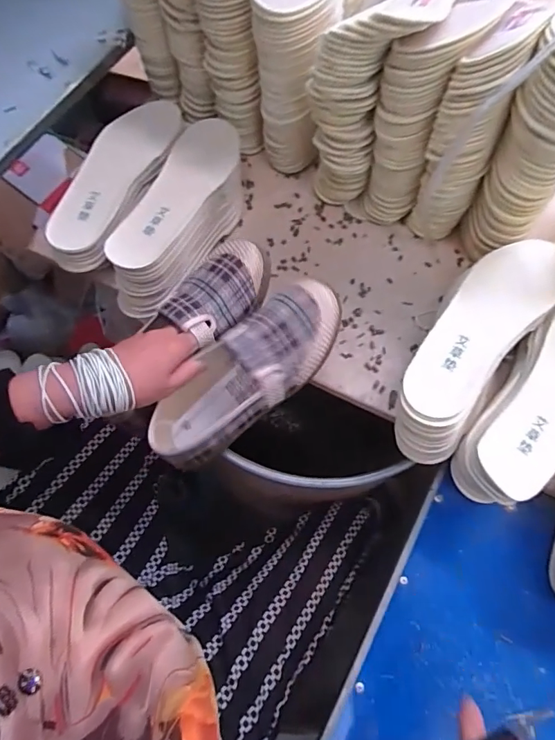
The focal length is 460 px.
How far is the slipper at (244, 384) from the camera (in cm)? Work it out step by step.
Opposite edges: (150, 447), (337, 298)
Actual span across the view ≈ 24.4 cm
Span in pixels = √((337 - 150)² + (447 - 298)²) = 239 px
Distance from the camera = focal length · actual span / span in pixels = 460 · 24.4 / 239 = 47.0 cm
